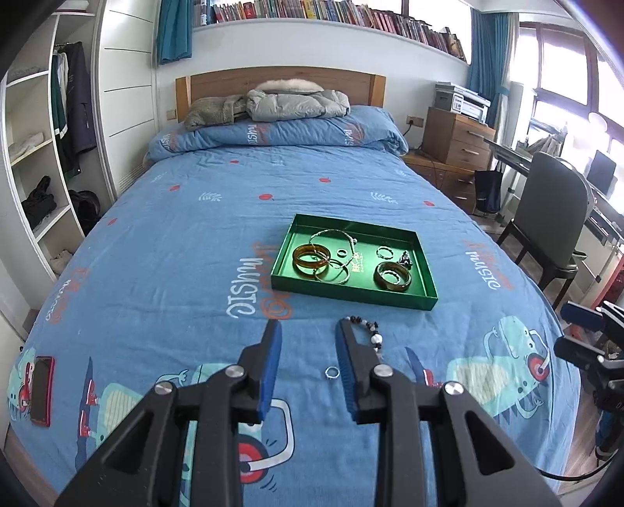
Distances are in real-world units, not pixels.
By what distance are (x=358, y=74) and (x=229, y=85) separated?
0.946 m

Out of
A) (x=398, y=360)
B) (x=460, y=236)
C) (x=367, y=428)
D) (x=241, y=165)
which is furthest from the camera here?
(x=241, y=165)

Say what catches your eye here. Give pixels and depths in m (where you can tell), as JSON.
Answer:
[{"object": "green tray", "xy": [353, 291], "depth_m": 0.394}, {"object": "silver necklace", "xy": [335, 233]}, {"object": "chair", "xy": [553, 218]}, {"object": "small ring", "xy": [332, 372]}, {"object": "folded duvet", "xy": [281, 132], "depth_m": 1.169}, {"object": "red phone", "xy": [40, 390]}]

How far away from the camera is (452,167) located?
1522mm

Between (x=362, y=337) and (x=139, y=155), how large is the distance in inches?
70.95

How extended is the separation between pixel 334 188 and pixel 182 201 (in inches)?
20.01

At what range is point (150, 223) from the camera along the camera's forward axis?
0.584 metres

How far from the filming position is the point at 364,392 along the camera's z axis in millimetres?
73

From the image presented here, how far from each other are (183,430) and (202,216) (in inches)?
24.83

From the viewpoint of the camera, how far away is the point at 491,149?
119.0 centimetres

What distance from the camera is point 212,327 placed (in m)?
0.353

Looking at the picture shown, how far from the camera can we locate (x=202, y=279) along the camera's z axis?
0.429 m

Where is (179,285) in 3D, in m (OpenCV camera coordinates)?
(-0.252, 0.044, 0.416)

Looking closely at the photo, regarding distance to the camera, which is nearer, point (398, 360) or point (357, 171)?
point (398, 360)

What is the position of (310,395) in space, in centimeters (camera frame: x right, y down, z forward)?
(0.2, 17.9, 28.8)

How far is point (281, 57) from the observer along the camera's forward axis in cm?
124.8

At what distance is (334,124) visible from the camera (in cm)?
121.0

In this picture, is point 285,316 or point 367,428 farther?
point 285,316
